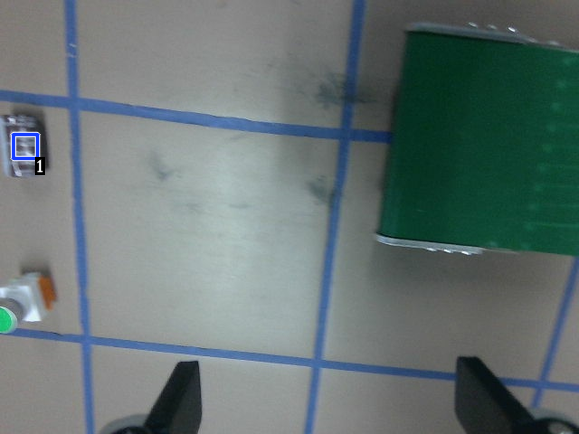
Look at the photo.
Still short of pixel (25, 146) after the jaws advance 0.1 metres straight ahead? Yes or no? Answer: yes
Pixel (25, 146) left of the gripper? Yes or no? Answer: yes
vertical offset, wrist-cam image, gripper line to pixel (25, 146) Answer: up 0.099 metres
